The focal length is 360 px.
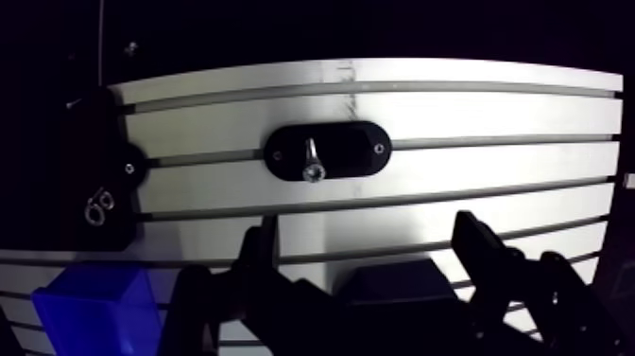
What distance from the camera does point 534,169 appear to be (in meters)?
0.311

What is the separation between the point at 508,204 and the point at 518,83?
119 millimetres

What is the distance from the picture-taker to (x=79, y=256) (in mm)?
323

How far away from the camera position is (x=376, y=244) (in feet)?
1.069

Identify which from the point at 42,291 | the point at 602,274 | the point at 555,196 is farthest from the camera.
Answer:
the point at 602,274

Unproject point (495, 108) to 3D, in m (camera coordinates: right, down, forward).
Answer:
(0.175, -0.067, 0.294)

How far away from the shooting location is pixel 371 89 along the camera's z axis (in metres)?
0.294

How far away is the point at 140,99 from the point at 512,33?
34.1 cm

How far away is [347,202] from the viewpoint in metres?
0.321

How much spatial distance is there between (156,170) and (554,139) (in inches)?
15.40

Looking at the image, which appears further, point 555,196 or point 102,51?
point 555,196

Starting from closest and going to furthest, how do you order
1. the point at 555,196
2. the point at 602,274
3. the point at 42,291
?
1. the point at 42,291
2. the point at 555,196
3. the point at 602,274

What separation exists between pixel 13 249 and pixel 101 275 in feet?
0.426

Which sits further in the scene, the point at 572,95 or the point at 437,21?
the point at 572,95

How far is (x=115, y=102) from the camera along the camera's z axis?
0.932 ft

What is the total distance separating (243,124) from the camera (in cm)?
29.4

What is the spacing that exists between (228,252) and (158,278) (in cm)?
8.2

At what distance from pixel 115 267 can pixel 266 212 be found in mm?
163

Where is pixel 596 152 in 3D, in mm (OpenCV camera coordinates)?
(329, -32, 308)

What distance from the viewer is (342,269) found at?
0.333 metres

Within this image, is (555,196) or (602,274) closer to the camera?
(555,196)

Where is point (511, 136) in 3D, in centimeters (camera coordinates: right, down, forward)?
(20.0, -4.3, 30.7)

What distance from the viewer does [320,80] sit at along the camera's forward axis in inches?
11.22
